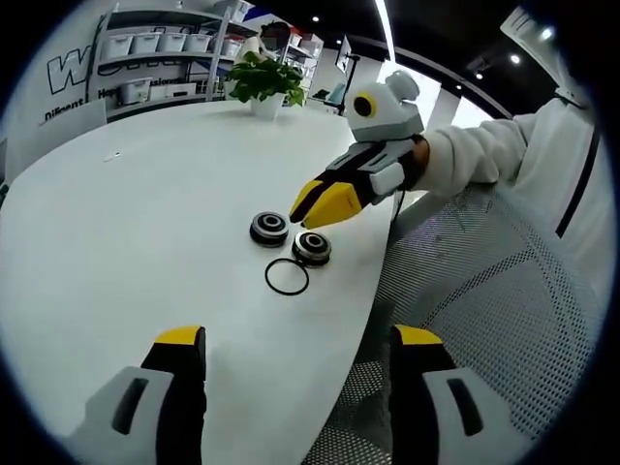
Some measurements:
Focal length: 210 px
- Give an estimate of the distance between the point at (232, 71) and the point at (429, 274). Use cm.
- 94.5 cm
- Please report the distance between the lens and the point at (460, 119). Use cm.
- 355.7 cm
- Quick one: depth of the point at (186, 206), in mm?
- 240 mm
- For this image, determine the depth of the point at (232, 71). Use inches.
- 23.7 in
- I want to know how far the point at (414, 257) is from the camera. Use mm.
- 282 mm
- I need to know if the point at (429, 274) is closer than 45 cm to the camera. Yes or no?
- yes
